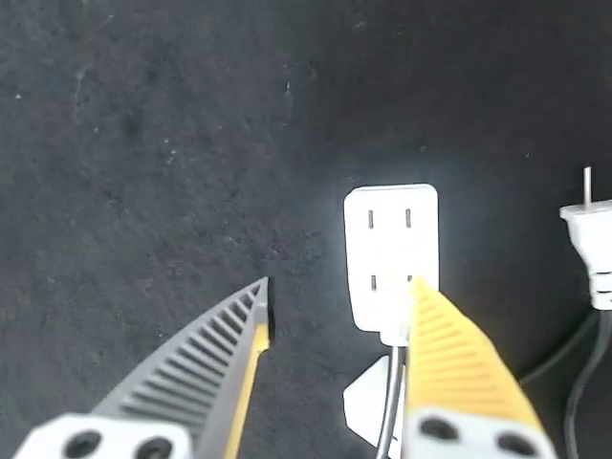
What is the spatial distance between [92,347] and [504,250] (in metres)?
0.169

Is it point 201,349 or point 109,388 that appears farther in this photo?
point 109,388

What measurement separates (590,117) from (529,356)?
9.6 centimetres

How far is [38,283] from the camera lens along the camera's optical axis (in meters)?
0.172

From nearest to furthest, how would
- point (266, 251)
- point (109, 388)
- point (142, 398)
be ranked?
point (142, 398) → point (266, 251) → point (109, 388)

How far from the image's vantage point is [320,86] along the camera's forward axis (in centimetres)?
14.3

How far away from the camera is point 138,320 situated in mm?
177

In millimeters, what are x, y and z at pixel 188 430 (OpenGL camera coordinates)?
(-19, -36, -76)

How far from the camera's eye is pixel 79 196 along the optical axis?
0.159 metres

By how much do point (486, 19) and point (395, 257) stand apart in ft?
0.259

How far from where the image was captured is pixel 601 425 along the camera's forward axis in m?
0.192

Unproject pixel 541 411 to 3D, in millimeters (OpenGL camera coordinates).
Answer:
(107, -81, -189)

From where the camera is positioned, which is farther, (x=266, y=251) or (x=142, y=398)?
(x=266, y=251)

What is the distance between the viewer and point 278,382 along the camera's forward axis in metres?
0.187

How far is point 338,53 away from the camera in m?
0.139

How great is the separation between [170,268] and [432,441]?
12.3 centimetres

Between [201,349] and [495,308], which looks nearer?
[201,349]

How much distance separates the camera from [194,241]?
164mm

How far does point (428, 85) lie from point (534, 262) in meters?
0.078

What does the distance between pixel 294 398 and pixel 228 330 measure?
101 mm

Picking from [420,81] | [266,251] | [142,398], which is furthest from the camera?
[266,251]

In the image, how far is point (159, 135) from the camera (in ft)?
0.492

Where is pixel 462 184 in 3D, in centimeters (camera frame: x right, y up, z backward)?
(5.9, 1.4, -15.4)
